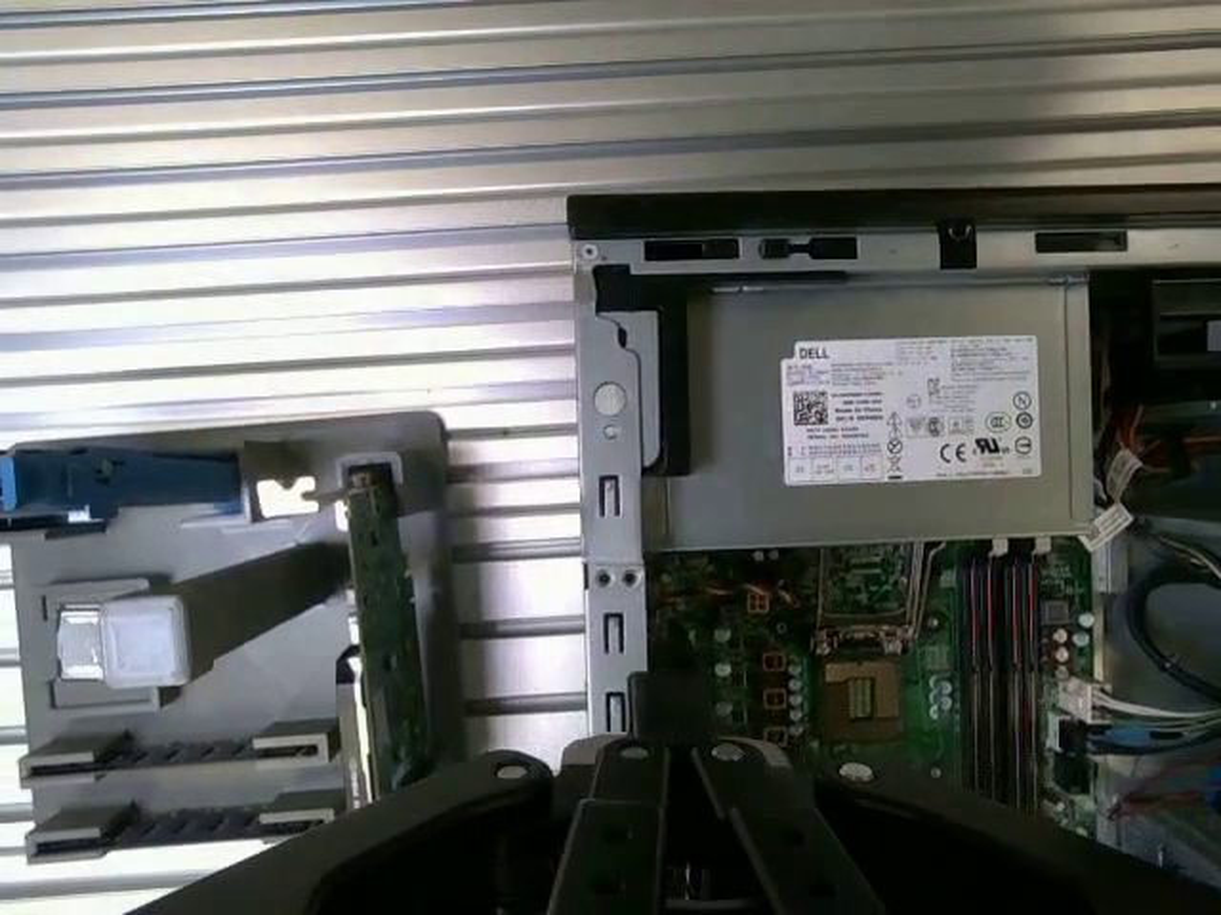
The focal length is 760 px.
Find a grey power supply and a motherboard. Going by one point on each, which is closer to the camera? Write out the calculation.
Grey power supply: at (859, 439), depth ~ 22.3 cm
Motherboard: at (764, 668), depth ~ 36.1 cm
Comparison: 22.3 < 36.1
Answer: grey power supply
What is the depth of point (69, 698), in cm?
36.5
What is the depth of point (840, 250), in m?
0.21
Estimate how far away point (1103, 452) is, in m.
0.34
